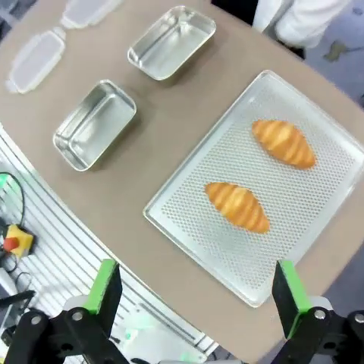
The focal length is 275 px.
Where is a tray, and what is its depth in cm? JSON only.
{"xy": [314, 212], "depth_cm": 52.5}
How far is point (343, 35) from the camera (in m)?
1.442
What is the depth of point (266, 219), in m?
0.512
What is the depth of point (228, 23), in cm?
58.2
